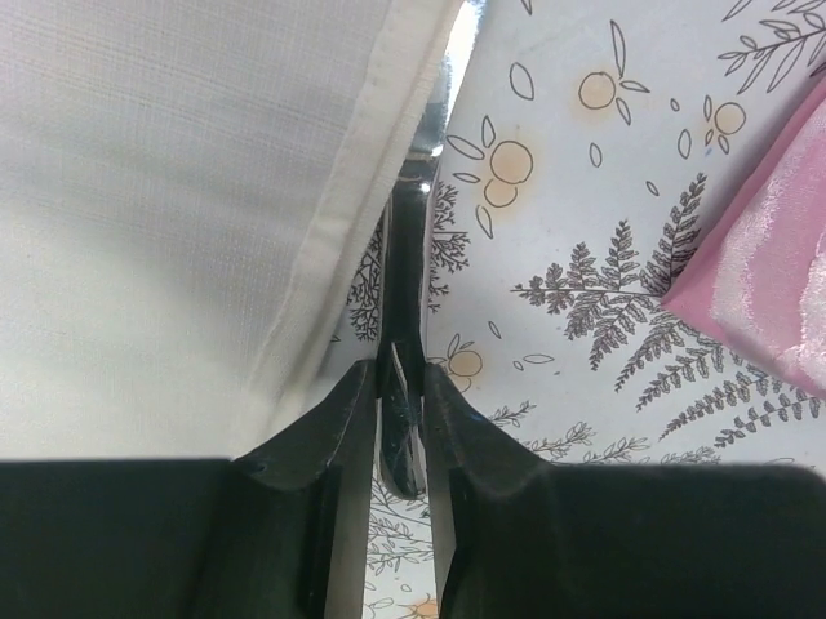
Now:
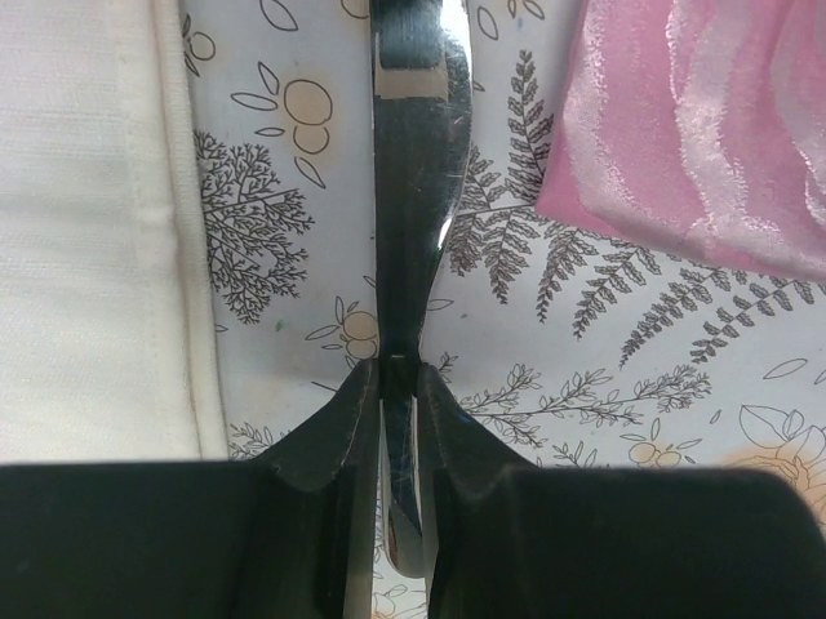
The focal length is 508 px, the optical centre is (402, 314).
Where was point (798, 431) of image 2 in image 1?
hidden
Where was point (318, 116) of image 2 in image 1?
[515, 176]
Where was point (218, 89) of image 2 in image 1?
[438, 129]
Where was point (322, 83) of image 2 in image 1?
[531, 150]
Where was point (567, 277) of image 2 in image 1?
[652, 359]
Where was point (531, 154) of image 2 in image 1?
[670, 255]
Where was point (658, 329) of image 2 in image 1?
[701, 415]
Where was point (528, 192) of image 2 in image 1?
[654, 285]
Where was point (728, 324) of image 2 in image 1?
[752, 421]
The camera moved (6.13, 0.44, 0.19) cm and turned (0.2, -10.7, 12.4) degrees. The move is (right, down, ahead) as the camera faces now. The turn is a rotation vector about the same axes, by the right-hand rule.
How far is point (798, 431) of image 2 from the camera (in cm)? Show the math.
In image 1: hidden, so can't triangulate
Estimated depth: about 16.5 cm
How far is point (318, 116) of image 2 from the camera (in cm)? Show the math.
In image 1: (515, 176)
Lens distortion: small
Corrected for the turn = (515, 176) rotated by (-0.2, 10.7, -12.4) degrees = (584, 137)
Parallax in x = 584 - 318 = 266 px
Pixels from centre = 584 - 402 = 182 px
Depth = (focal length * move right - pixels from centre * move ahead) / parallax = (508 * 6.13 - 182 * 0.19) / 266 = (3114.04 - 34.58) / 266 = 3079.46 / 266 = 11.6 cm
